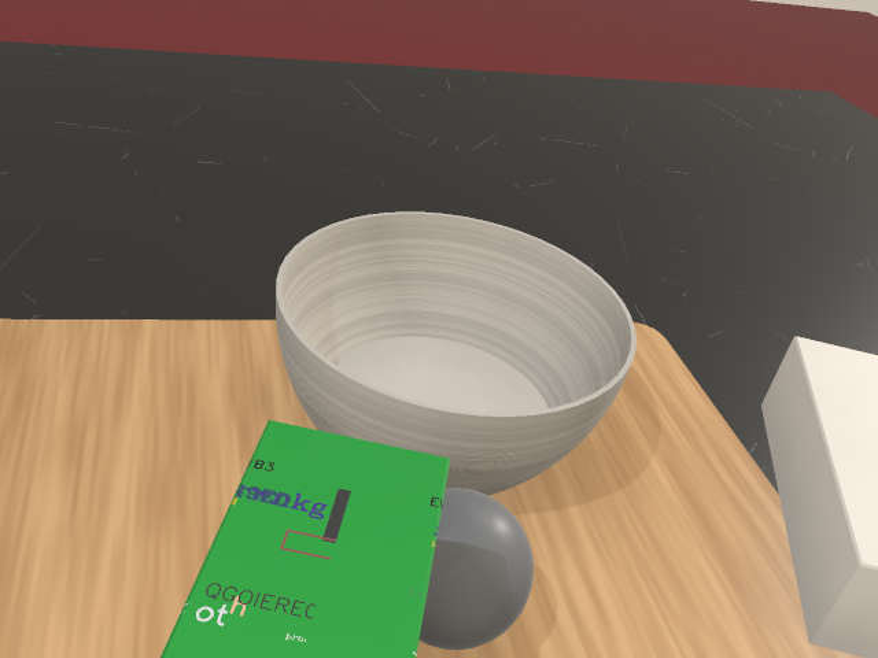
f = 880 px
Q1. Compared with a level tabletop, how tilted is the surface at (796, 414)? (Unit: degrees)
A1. 90°

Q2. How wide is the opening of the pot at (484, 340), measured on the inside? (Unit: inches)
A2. 5 in

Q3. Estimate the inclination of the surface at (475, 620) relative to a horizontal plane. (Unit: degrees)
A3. 77°

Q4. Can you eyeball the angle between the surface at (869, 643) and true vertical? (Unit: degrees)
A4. 0°

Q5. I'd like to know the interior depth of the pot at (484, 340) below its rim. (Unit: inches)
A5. 2 in

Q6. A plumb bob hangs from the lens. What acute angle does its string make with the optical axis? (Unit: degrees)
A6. 56°

